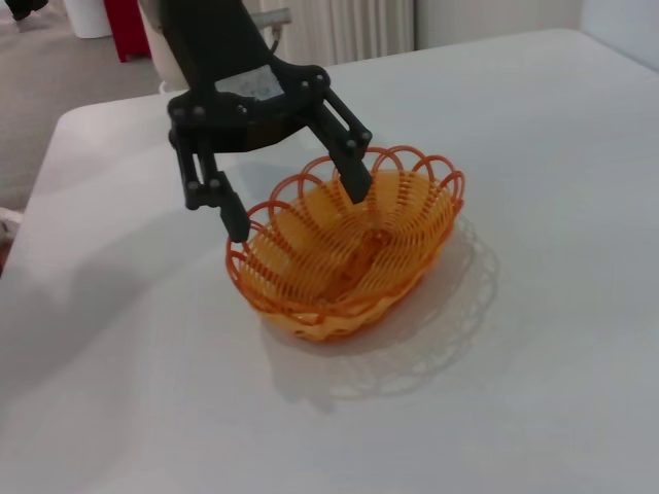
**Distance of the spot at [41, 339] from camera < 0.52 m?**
Yes.

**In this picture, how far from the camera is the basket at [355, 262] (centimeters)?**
I'd say 40.8 cm.

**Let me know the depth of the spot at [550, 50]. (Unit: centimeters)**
68.4 cm, roughly.

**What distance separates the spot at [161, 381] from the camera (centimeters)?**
It's 33.6 cm away.

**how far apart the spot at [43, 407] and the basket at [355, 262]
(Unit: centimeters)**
Straight line: 19.8 cm.

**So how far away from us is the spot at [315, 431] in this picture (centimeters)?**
Looks like 30.0 cm.

